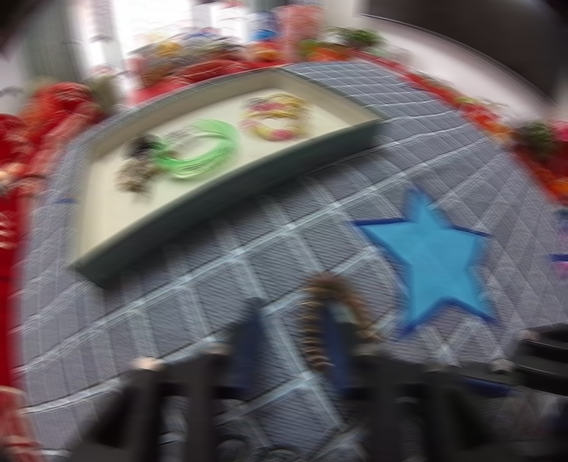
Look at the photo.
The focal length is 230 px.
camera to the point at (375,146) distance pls 21.6 centimeters
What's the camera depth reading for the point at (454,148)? 23.2 centimeters
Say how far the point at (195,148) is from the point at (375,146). 18.4 centimeters
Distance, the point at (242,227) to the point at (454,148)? 28.4 centimeters
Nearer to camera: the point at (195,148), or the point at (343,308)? the point at (343,308)
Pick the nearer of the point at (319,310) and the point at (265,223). the point at (319,310)
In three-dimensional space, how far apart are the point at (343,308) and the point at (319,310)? 1.5 centimeters
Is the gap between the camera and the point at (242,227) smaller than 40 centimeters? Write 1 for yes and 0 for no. 1
